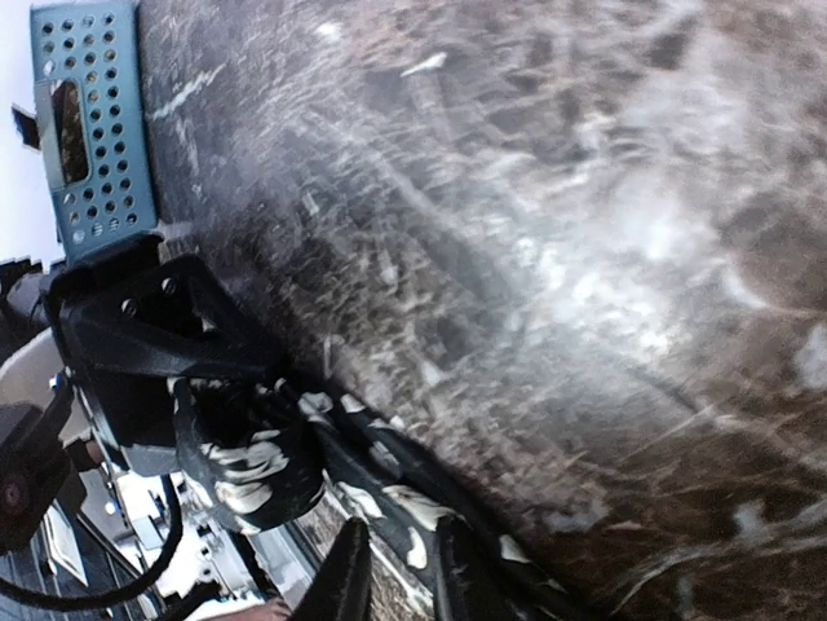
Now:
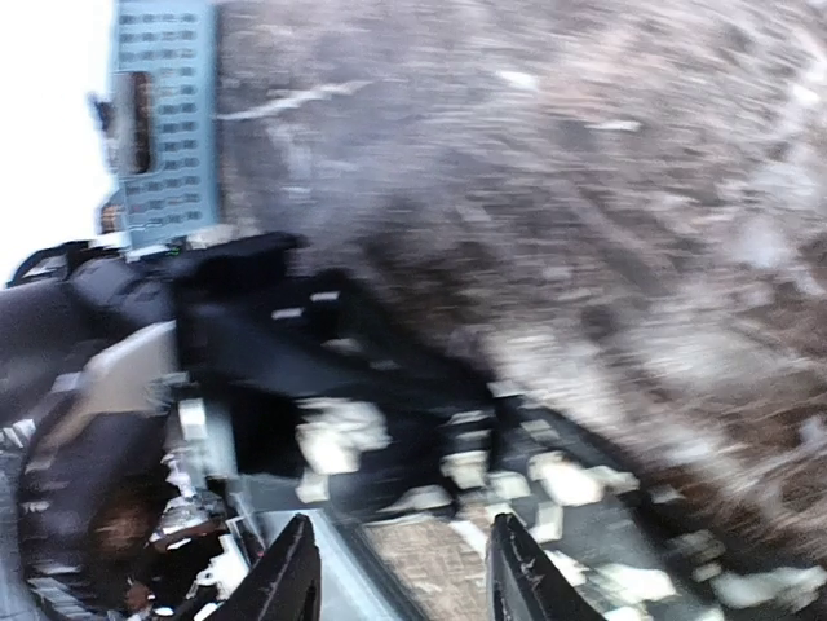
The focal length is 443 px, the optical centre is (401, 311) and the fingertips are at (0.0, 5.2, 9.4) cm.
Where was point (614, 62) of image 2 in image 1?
out of view
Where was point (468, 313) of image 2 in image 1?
[323, 322]
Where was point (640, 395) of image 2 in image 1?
[497, 439]
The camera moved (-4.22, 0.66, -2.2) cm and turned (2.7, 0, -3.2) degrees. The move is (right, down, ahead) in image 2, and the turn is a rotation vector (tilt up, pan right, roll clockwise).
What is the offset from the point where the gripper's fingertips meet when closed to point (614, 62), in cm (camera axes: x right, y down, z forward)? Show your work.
Match in image 1: out of view, so can't triangulate
Depth ≈ 7.9 cm
Right of the camera ≈ 4.7 cm
Down from the camera ≈ -5.5 cm
From the fingertips = (right, down, depth) - fingertips = (4.7, -5.5, 7.9) - (0.0, 5.2, 9.4) = (4.7, -10.7, -1.5) cm
If I closed now, would that point be between the fingertips? no
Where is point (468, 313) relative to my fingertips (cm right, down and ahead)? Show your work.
Match in image 1: (323, 322)
Lens distortion: small
Without the rotation = (323, 322) rotated by (-2.7, 0, 3.2) degrees = (322, 339)
Disparity in x = 322 - 468 = -146 px
Pixels from centre = 322 - 401 = -79 px
Depth = (focal length × move right - pixels from centre × move ahead) / disparity = (443 × (-4.22) - (-79) × (-2.2)) / (-146) = (-1869.46 - 173.8) / (-146) = -2043.26 / (-146) = 14.0 cm
Right of the camera = (x - centre x) × depth / focal length = (468 - 401) × 14.0 / 443 = 2.1 cm
Down from the camera = (y - centre y) × depth / focal length = (313 - 311) × 14.0 / 443 = 0.1 cm
From the fingertips = (right, down, depth) - fingertips = (2.1, 0.1, 14.0) - (0.0, 5.2, 9.4) = (2.1, -5.1, 4.6) cm
If I closed now, would that point be between the fingertips? no
